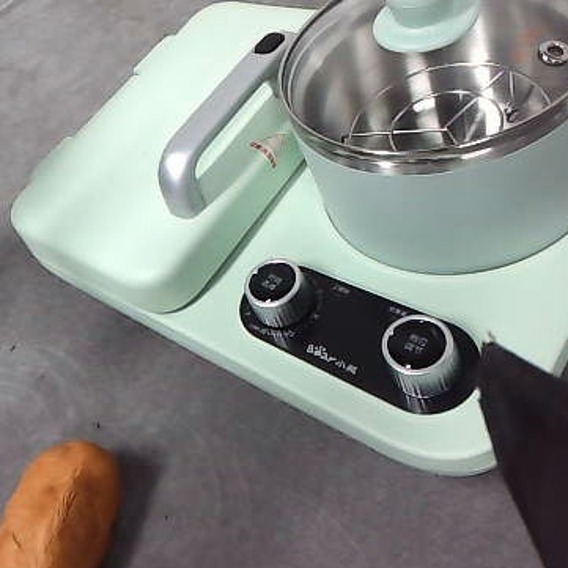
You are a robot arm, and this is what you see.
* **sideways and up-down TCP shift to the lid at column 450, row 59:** right by 115 millimetres and up by 10 millimetres
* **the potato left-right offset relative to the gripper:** left by 82 millimetres
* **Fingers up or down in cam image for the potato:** down
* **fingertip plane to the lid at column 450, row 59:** 245 millimetres
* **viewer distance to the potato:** 362 millimetres
